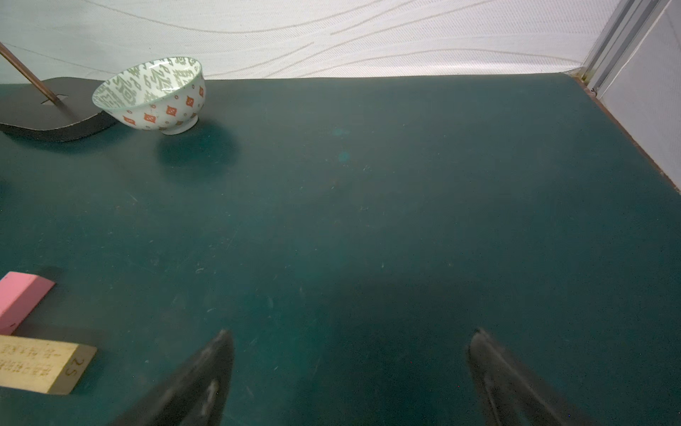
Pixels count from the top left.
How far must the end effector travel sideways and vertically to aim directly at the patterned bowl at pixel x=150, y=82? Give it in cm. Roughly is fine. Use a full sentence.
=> Lining up the fingers on the patterned bowl at pixel x=150, y=82 means moving them 27 cm to the left and 9 cm up.
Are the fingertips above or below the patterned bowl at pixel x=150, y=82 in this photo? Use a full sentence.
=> The fingertips appear below the patterned bowl at pixel x=150, y=82 in the photo.
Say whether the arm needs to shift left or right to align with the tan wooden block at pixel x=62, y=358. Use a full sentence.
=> With respect to the fingers, the tan wooden block at pixel x=62, y=358 is located on the left.
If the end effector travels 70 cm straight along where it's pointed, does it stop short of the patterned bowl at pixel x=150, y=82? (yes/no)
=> No
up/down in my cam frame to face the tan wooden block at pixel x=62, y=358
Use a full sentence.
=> Pointing the TCP at the tan wooden block at pixel x=62, y=358 means moving it in the image down.
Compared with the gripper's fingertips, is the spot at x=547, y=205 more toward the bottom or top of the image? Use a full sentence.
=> The spot at x=547, y=205 is closer to the top edge than the gripper's fingertips.
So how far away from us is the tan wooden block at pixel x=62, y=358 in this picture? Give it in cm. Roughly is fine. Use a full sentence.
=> In camera coordinates, the tan wooden block at pixel x=62, y=358 has a depth of 15 cm.
